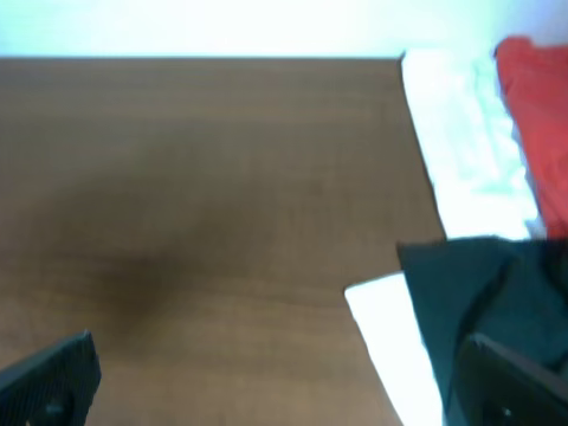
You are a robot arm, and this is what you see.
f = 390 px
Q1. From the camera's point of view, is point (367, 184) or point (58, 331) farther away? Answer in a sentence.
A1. Point (367, 184) is more distant.

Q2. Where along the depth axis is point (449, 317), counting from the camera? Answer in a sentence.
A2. It's roughly 36.3 centimetres from the lens.

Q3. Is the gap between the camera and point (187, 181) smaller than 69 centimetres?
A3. Yes.

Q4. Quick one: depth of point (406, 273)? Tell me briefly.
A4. 39.2 centimetres.

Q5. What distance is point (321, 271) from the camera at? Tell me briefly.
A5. Around 40.0 centimetres.

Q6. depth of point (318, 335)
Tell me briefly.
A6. Around 36.2 centimetres.

